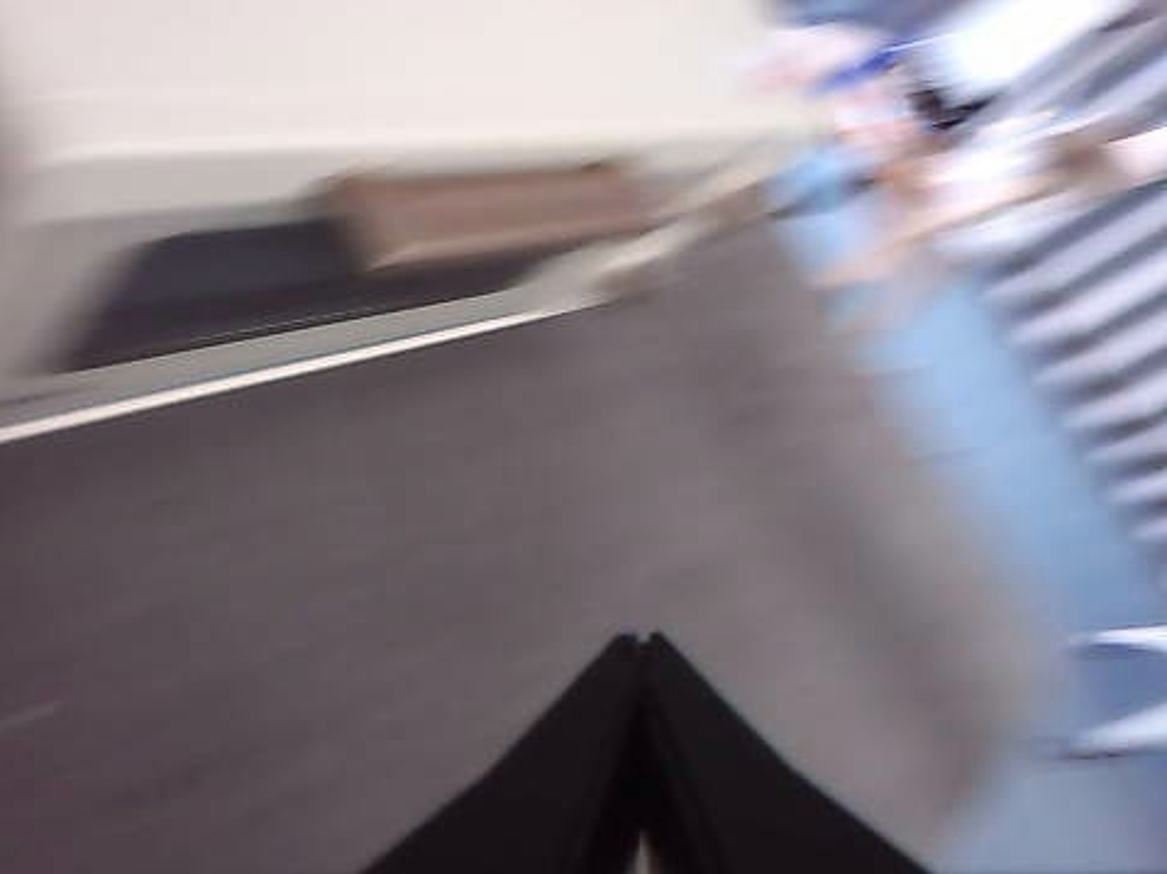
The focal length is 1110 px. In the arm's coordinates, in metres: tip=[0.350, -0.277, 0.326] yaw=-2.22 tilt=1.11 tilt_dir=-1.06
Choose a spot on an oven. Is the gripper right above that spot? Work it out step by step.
Oven: pixel (330, 59)
Where the gripper would land: below the image
Offset right in the image: about -0.026 m
Offset up in the image: about 0.196 m
Image right, in the arm's axes = (cos(yaw), sin(yaw)) = (cos(-2.22), sin(-2.22)) = (-0.605, -0.797)
Image up, in the arm's axes = (-sin(yaw), cos(yaw)) = (0.797, -0.605)
Move = offset right * image right + offset up * image up = -0.026 * (-0.605, -0.797) + 0.196 * (0.797, -0.605) = (0.172, -0.098) m
New position = tip + move = (0.350, -0.277) + (0.172, -0.098) = (0.522, -0.375) m
Length of the move = sqrt(0.172^2 + (-0.098)^2) = 0.198 m
Lined up (within 0.02 m)? 0.198 >= 0.02, so no
